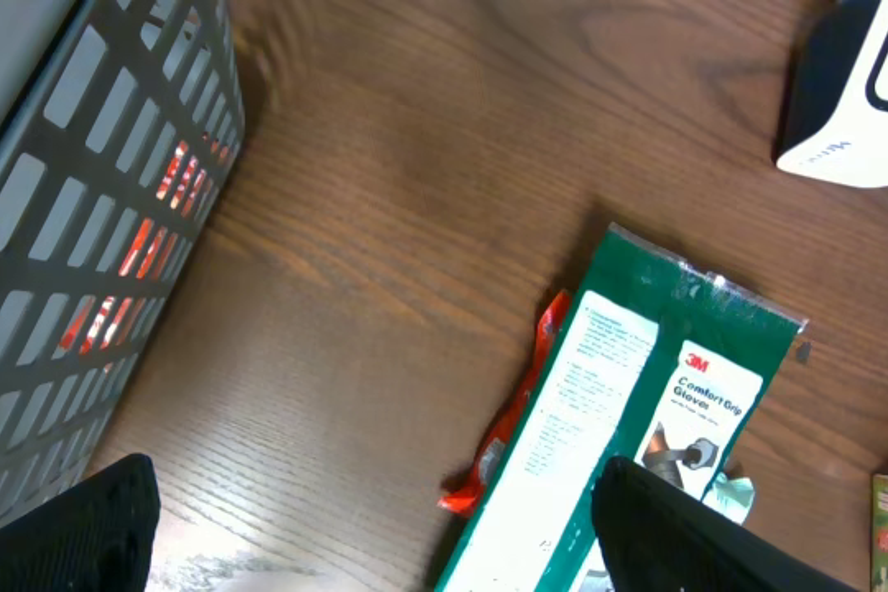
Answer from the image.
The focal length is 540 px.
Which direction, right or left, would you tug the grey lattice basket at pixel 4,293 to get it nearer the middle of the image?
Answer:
right
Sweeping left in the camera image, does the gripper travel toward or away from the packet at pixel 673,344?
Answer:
away from
